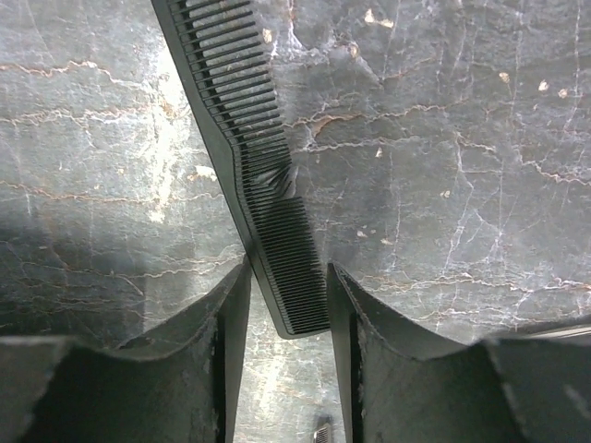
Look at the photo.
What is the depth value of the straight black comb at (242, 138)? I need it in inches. 5.0
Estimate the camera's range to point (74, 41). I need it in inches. 4.5
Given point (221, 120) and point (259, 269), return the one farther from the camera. point (259, 269)
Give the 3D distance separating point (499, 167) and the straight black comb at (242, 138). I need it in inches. 3.6
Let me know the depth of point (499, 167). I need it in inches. 5.1
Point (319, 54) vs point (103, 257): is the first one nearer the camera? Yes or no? yes
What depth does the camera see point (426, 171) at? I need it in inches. 5.1
